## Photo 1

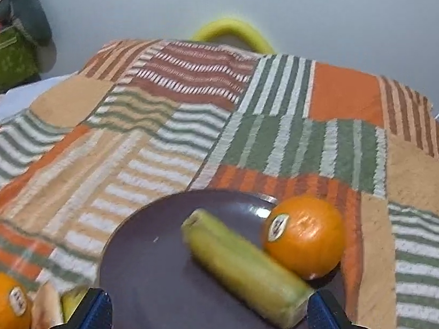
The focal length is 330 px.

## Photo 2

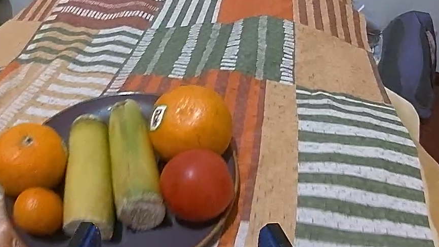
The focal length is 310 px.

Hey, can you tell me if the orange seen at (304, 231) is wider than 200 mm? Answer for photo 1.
no

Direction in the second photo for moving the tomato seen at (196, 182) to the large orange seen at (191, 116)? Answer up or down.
up

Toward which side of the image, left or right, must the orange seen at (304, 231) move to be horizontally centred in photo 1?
left

